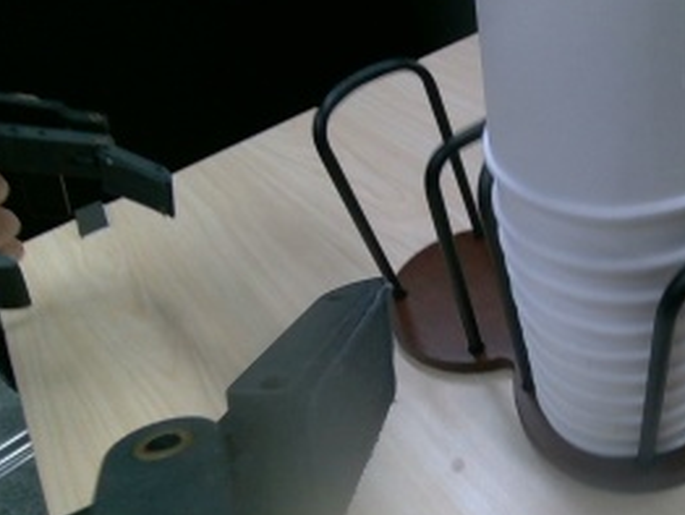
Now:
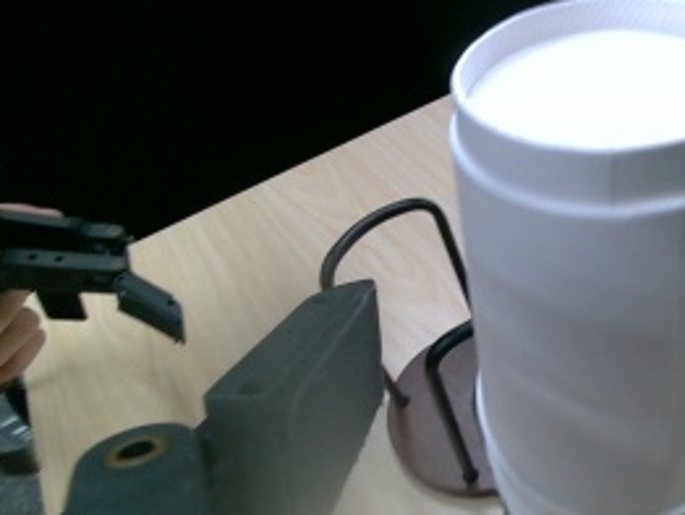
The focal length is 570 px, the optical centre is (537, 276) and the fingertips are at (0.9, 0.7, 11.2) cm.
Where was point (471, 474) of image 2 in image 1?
[478, 346]
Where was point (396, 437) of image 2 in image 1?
[396, 326]
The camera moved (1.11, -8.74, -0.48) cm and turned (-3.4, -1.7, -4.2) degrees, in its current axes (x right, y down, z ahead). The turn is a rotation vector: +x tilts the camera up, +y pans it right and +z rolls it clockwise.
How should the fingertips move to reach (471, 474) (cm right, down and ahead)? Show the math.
In image 1: (478, 346)
Lens distortion: small
With the camera's turn undone = (478, 346) rotated by (3.4, 1.7, 4.2) degrees = (492, 308)
Shift in y = 308 - 474 = -166 px
Pixels from centre = 308 - 276 = 32 px
Depth = (focal length * move down - pixels from centre * move ahead) / shift = (570 * (-8.74) - 32 * (-0.48)) / (-166) = (-4981.8 - (-15.36)) / (-166) = -4966.44 / (-166) = 29.9 cm
Right of the camera = (x - centre x) * depth / focal length = (471 - 537) * 29.9 / 570 = -3.5 cm
Down from the camera = (y - centre y) * depth / focal length = (474 - 276) * 29.9 / 570 = 10.4 cm
From the fingertips = (right, down, depth) - fingertips = (-3.5, 10.4, 29.9) - (0.9, 0.7, 11.2) = (-4.4, 9.7, 18.7) cm
Would closing now pinch that exact spot? no
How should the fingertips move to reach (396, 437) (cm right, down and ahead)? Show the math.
In image 1: (396, 326)
Lens distortion: small
With the camera's turn undone = (396, 326) rotated by (3.4, 1.7, 4.2) degrees = (412, 282)
Shift in y = 282 - 437 = -155 px
Pixels from centre = 282 - 276 = 6 px
Depth = (focal length * move down - pixels from centre * move ahead) / shift = (570 * (-8.74) - 6 * (-0.48)) / (-155) = (-4981.8 - (-2.88)) / (-155) = -4978.92 / (-155) = 32.1 cm
Right of the camera = (x - centre x) * depth / focal length = (396 - 537) * 32.1 / 570 = -7.9 cm
Down from the camera = (y - centre y) * depth / focal length = (437 - 276) * 32.1 / 570 = 9.1 cm
From the fingertips = (right, down, depth) - fingertips = (-7.9, 9.1, 32.1) - (0.9, 0.7, 11.2) = (-8.8, 8.4, 20.9) cm
Would closing now pinch that exact spot? no
